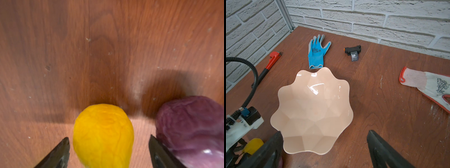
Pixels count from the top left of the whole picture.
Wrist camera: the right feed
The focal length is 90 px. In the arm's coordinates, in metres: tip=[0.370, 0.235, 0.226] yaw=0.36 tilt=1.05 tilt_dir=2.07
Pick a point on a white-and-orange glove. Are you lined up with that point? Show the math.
White-and-orange glove: pixel (431, 87)
Where the gripper would land if it went straight down: (341, 142)
Gap right in the image ≈ 0.294 m
Gap up in the image ≈ 0.136 m
Image right, in the arm's axes = (cos(yaw), sin(yaw)) = (cos(0.36), sin(0.36)) = (0.936, 0.352)
Image up, in the arm's axes = (-sin(yaw), cos(yaw)) = (-0.352, 0.936)
Move = gap right * image right + gap up * image up = 0.294 * (0.936, 0.352) + 0.136 * (-0.352, 0.936) = (0.227, 0.231) m
New position = tip + move = (0.370, 0.235) + (0.227, 0.231) = (0.597, 0.466) m
Distance to move = sqrt(0.227^2 + 0.231^2) = 0.324 m
Lined up (within 0.02 m)? 0.324 >= 0.02, so no
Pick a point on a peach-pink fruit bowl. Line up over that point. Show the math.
Peach-pink fruit bowl: pixel (315, 102)
Where the gripper would land if it went straight down: (341, 142)
Gap right in the image ≈ -0.082 m
Gap up in the image ≈ 0.122 m
Image right, in the arm's axes = (cos(yaw), sin(yaw)) = (cos(0.36), sin(0.36)) = (0.936, 0.352)
Image up, in the arm's axes = (-sin(yaw), cos(yaw)) = (-0.352, 0.936)
Move = gap right * image right + gap up * image up = -0.082 * (0.936, 0.352) + 0.122 * (-0.352, 0.936) = (-0.120, 0.085) m
New position = tip + move = (0.370, 0.235) + (-0.120, 0.085) = (0.250, 0.320) m
Distance to move = sqrt((-0.120)^2 + 0.085^2) = 0.147 m
Lined up before the move (within 0.02 m)? 0.147 >= 0.02, so no
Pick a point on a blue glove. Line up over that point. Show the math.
Blue glove: pixel (316, 52)
Where the gripper would land if it went straight down: (341, 142)
Gap right in the image ≈ -0.087 m
Gap up in the image ≈ 0.369 m
Image right, in the arm's axes = (cos(yaw), sin(yaw)) = (cos(0.36), sin(0.36)) = (0.936, 0.352)
Image up, in the arm's axes = (-sin(yaw), cos(yaw)) = (-0.352, 0.936)
Move = gap right * image right + gap up * image up = -0.087 * (0.936, 0.352) + 0.369 * (-0.352, 0.936) = (-0.211, 0.315) m
New position = tip + move = (0.370, 0.235) + (-0.211, 0.315) = (0.159, 0.550) m
Distance to move = sqrt((-0.211)^2 + 0.315^2) = 0.379 m
Lined up before the move (within 0.02 m)? 0.379 >= 0.02, so no
